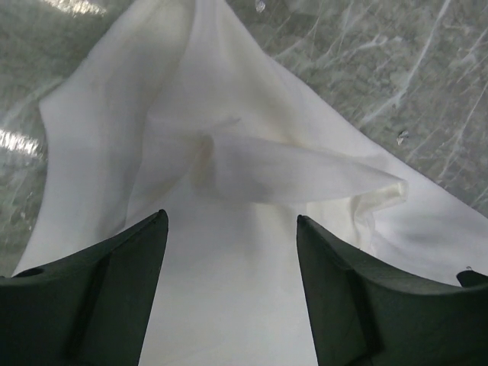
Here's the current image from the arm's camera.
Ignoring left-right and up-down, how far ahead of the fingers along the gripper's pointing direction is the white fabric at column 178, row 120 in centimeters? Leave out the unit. 6.2
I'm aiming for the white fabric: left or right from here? left
